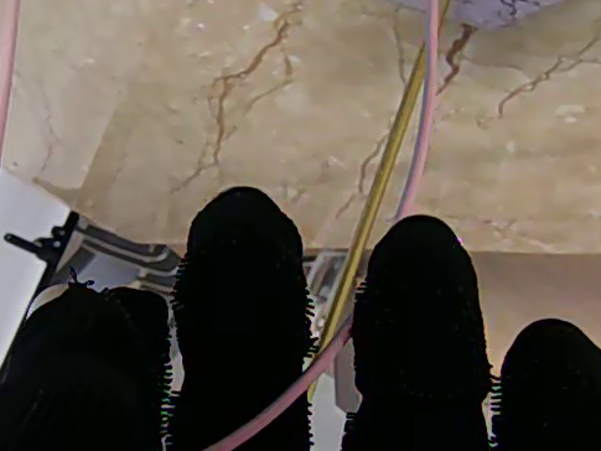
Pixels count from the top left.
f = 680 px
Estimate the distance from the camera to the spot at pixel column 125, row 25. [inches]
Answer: It's roughly 16.4 inches from the lens.
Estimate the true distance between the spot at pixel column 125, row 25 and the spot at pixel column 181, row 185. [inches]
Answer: About 9.8 inches apart.
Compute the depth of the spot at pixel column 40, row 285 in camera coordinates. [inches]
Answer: The spot at pixel column 40, row 285 sits about 38.6 inches away.
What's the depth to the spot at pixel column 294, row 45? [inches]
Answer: Depth: 14.9 inches.
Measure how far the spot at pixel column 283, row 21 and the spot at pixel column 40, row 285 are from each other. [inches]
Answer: Roughly 29.6 inches.
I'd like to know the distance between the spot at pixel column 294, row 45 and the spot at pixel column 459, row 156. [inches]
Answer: I get 4.9 inches.
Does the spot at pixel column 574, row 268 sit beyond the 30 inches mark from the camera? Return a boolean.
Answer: False
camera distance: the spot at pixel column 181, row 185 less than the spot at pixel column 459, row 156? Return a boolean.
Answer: False
